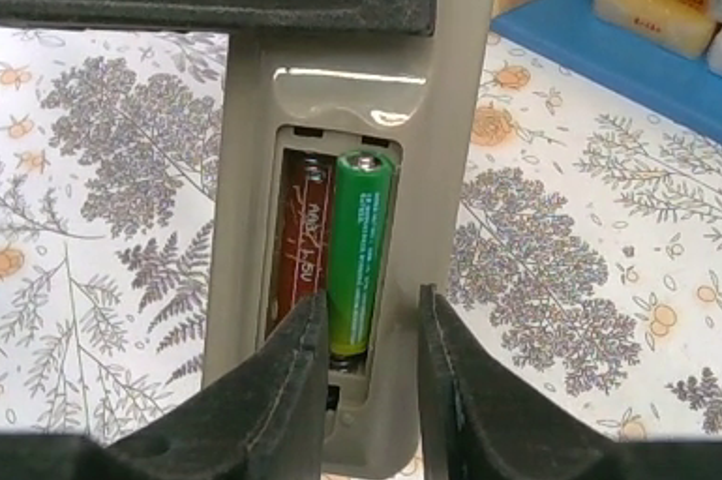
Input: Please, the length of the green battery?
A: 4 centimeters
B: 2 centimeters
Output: A
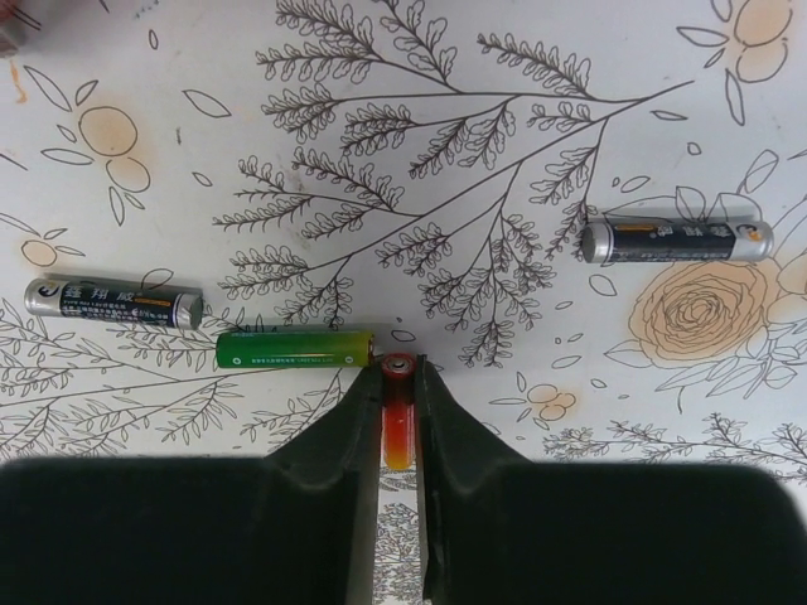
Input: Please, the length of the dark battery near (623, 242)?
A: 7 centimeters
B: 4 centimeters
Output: B
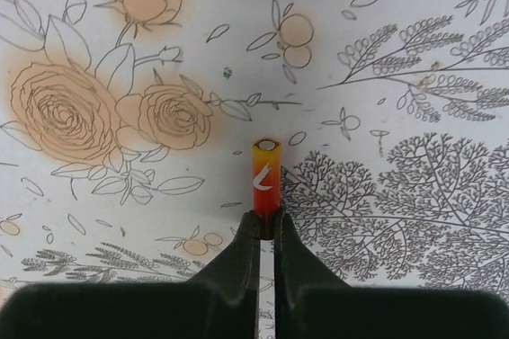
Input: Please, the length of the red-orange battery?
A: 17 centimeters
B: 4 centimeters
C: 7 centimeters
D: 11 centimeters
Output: B
